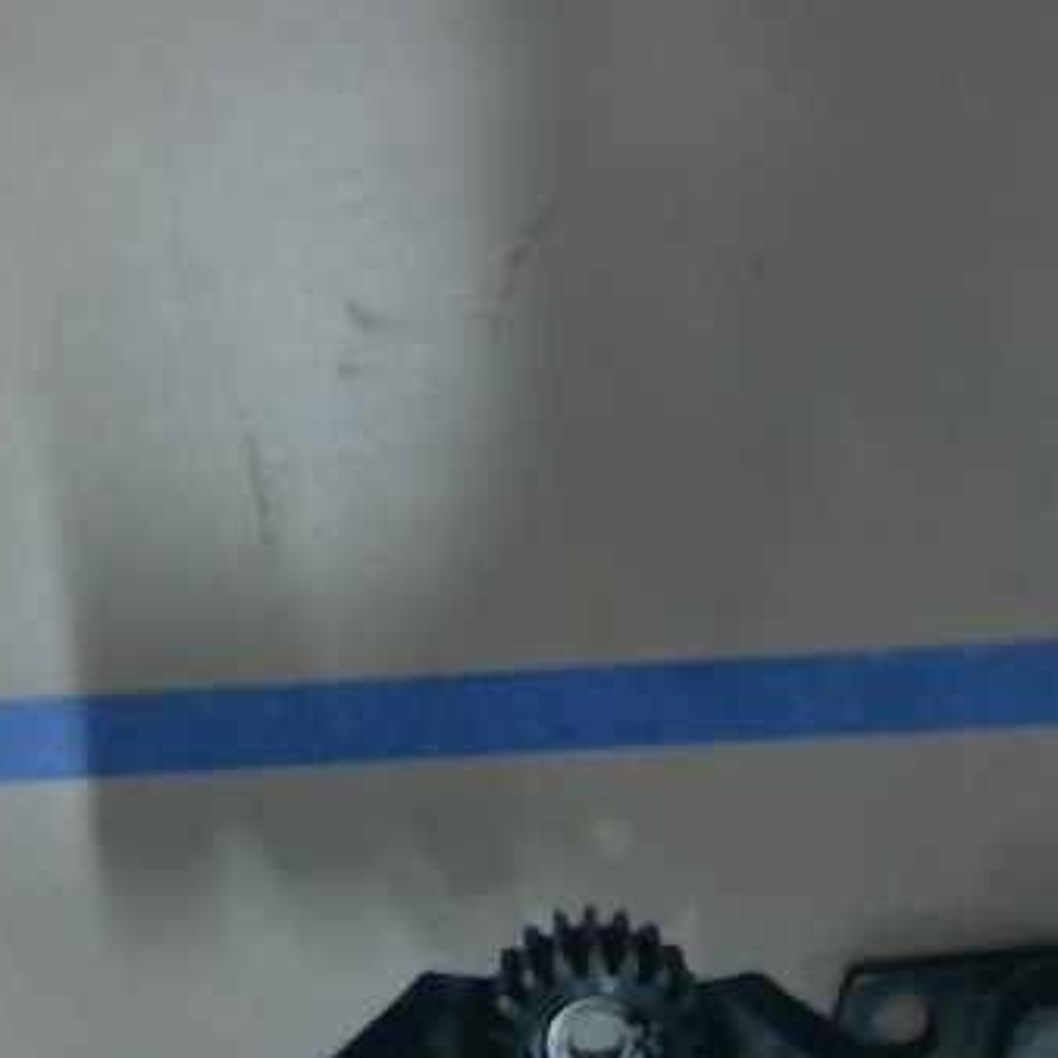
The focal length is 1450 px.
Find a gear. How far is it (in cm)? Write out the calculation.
Position in the image: (599, 1009)
Opposite edges: (499, 1037), (702, 1037)
Size in pixels = 702 - 499 = 203 px
Actual size ≈ 1.9 cm
Depth = focal length · actual size / size in pixels = 1450 · 1.9 / 203 = 13.6 cm
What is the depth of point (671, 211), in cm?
14.7
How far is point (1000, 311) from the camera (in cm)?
14.8
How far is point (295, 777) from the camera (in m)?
0.164
